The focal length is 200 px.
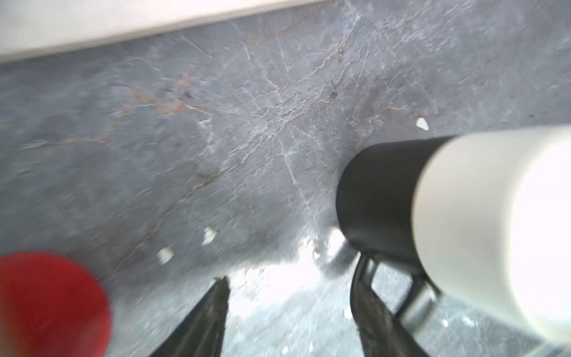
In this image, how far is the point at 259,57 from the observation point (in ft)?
0.478

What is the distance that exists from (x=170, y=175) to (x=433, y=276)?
6.20 inches

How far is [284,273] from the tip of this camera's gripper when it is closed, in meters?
0.058

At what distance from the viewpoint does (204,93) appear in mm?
139

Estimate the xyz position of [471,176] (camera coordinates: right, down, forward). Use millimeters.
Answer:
(66, 0, 73)

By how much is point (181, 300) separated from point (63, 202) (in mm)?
93

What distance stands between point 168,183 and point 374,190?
0.438 feet

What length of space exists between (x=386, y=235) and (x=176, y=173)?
0.136 meters

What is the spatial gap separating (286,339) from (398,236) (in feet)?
0.378

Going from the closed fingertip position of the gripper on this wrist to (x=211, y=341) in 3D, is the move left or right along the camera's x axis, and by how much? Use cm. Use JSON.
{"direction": "left", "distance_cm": 3.3}

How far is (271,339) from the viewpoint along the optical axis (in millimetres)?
147

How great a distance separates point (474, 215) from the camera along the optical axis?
0.225 feet

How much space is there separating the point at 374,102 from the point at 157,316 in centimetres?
21.6

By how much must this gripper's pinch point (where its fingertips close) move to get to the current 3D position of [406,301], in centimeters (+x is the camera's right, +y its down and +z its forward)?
(5.7, 0.7, 0.4)

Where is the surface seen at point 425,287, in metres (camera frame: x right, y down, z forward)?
(0.063, 0.049, 0.094)

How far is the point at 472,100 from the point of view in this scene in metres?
0.181

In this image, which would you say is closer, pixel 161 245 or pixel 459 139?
pixel 459 139

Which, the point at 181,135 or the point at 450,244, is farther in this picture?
the point at 181,135

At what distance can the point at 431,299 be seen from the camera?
0.307 feet

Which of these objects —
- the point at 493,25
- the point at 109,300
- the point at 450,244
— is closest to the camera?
the point at 450,244

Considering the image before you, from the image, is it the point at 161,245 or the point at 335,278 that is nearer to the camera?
the point at 161,245

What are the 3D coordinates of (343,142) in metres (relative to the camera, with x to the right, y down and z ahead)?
(0.041, -0.025, 0.158)

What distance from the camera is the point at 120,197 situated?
0.424 feet

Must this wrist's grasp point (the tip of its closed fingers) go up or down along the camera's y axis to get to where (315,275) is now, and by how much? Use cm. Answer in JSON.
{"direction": "down", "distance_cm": 2.1}

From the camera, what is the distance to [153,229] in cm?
13.3

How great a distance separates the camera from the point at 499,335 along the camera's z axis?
0.186 meters

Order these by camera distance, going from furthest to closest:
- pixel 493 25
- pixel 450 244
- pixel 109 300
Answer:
pixel 493 25, pixel 109 300, pixel 450 244
